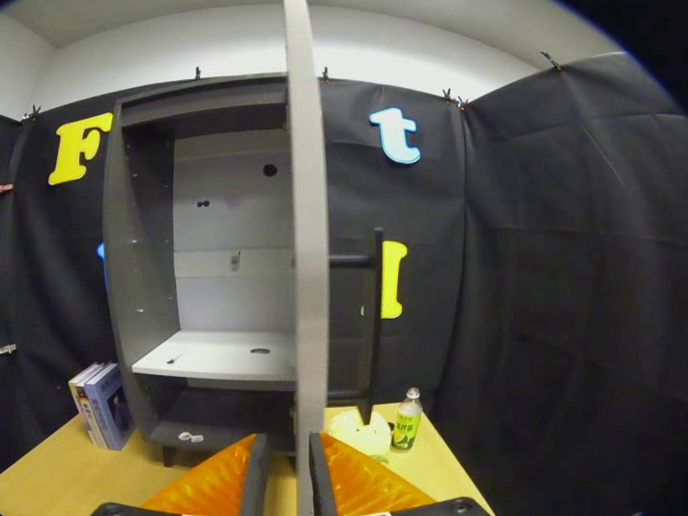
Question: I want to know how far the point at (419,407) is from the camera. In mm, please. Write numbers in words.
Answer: six hundred thirty-six millimetres

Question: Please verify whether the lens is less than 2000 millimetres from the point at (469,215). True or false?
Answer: true

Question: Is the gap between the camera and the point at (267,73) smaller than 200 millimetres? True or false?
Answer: false

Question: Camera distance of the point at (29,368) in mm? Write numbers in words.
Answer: six hundred forty-three millimetres

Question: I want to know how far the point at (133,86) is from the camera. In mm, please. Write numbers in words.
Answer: eight hundred fifteen millimetres

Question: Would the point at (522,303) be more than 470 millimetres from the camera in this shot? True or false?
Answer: true

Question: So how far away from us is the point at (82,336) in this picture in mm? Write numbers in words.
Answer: seven hundred fifty millimetres

